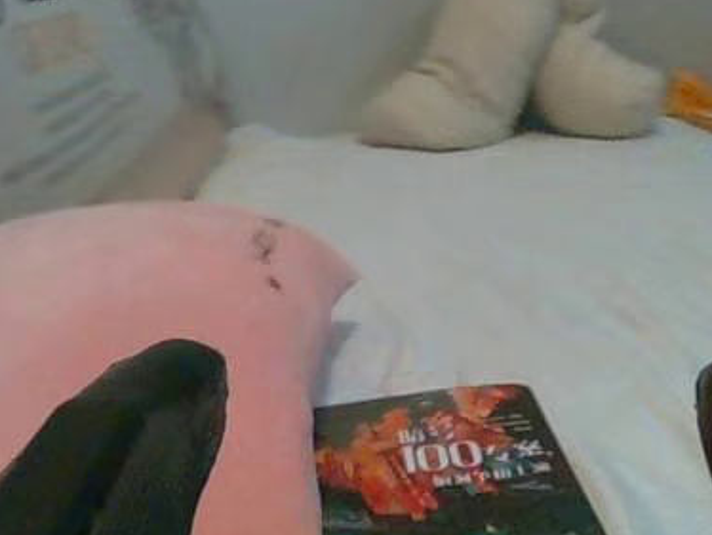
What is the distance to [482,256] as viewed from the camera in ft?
2.53

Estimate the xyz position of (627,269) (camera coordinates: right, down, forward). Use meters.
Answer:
(0.258, 0.003, 0.728)

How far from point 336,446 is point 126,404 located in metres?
0.39

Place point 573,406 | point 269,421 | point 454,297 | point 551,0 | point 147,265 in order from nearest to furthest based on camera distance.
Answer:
point 269,421
point 147,265
point 573,406
point 454,297
point 551,0

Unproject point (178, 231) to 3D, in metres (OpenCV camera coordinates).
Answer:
(-0.102, -0.020, 0.458)

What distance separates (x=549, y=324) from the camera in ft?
2.05

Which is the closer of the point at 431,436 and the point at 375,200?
the point at 431,436

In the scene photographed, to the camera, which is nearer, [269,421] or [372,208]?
[269,421]

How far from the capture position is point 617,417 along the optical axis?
1.616 feet

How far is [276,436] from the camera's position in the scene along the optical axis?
33.7 cm

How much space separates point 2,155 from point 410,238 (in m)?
0.39

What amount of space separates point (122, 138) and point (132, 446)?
0.89 m

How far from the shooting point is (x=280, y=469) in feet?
1.06

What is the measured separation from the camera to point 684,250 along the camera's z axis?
76.6cm

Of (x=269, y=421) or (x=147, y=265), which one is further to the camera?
(x=147, y=265)

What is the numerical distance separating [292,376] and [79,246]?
13.6cm

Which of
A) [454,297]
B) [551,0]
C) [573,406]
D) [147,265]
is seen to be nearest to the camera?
[147,265]

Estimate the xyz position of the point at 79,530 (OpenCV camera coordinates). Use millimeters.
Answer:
(-22, 21, 62)

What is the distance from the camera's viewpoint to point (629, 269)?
2.389 ft

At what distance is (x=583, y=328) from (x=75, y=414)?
0.58 m

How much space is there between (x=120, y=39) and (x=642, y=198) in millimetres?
658

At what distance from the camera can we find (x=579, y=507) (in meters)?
0.39

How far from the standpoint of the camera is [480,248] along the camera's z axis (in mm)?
789
